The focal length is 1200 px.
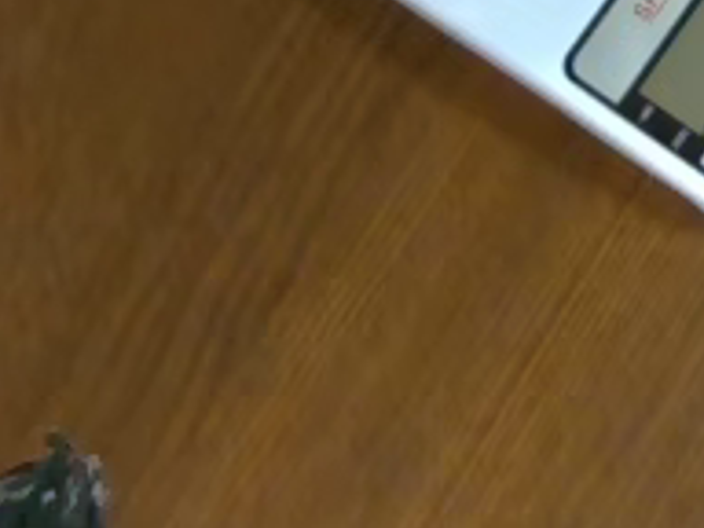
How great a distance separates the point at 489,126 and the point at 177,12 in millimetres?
89

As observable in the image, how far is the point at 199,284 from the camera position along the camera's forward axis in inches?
12.86

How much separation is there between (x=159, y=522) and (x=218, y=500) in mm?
15

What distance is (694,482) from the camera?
292 millimetres

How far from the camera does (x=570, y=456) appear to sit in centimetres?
30.0

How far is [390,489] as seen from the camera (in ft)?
1.02

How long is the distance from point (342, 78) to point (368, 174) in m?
0.03

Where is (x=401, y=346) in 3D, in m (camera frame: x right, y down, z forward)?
(0.014, 0.021, 0.313)

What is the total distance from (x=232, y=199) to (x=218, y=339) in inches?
1.40

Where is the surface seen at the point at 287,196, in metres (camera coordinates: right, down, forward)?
(-0.015, -0.018, 0.323)

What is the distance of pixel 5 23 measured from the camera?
346 millimetres

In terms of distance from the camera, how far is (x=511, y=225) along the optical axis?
12.16 inches

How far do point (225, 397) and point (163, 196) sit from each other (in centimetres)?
5.4

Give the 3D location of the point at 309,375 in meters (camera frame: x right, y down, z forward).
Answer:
(-0.009, 0.027, 0.317)

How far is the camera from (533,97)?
0.31 metres

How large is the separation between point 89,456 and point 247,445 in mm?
39

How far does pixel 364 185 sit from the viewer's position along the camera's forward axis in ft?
1.05

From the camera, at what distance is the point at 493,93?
31.3cm
